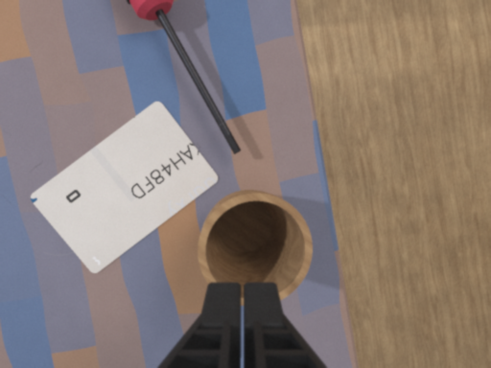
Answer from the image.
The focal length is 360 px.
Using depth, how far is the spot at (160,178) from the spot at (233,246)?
Approximately 5.4 cm.
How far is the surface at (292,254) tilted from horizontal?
Approximately 88°.
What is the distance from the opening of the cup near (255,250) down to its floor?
Approximately 5.7 cm.
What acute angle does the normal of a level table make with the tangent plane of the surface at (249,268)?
Approximately 5°.
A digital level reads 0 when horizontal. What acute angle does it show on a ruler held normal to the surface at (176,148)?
Approximately 90°.
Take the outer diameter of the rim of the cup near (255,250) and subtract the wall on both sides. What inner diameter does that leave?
Approximately 3.9 cm.
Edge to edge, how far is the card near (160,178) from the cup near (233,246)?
Approximately 1.0 cm.
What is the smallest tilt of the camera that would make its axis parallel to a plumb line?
Approximately 6°.
